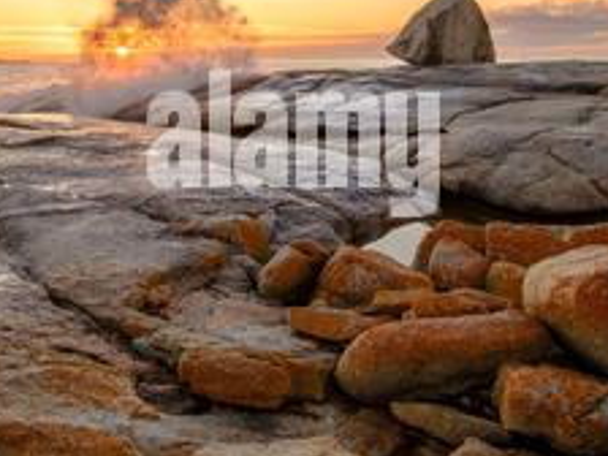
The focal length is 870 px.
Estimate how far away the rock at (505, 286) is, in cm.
499.0
